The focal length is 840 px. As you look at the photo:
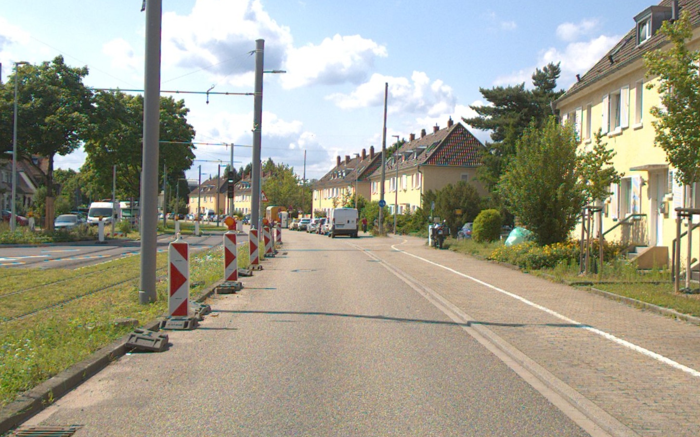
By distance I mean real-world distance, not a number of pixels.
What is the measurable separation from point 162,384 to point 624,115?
77.0 feet

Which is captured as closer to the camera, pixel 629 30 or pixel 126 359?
pixel 126 359

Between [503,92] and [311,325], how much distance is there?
66071mm

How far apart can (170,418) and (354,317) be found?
6492mm

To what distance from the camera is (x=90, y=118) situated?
1934 inches

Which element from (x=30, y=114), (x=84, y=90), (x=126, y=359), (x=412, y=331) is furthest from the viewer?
(x=84, y=90)

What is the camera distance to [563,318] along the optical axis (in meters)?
13.0

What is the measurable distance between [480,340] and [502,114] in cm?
6530

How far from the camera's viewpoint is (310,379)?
785cm

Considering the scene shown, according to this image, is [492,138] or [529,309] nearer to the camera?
[529,309]

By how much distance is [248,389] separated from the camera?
7.56m

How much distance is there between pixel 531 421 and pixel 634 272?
50.6 feet

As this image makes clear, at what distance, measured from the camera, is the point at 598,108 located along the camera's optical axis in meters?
31.0

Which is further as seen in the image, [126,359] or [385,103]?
[385,103]

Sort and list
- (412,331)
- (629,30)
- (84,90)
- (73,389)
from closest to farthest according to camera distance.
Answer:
(73,389) → (412,331) → (629,30) → (84,90)

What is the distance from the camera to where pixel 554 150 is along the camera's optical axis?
87.8 ft

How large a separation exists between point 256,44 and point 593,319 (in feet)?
104

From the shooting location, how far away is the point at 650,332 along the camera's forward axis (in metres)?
11.3

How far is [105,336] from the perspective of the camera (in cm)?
1005

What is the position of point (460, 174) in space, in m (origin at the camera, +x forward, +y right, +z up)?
(77.18, 10.21, 3.85)

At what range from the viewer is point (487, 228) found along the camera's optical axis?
42385 millimetres

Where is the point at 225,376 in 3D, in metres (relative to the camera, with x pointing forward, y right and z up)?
(8.11, -1.19, -1.45)

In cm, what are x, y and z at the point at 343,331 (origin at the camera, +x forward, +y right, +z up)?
(1127, -9, -144)
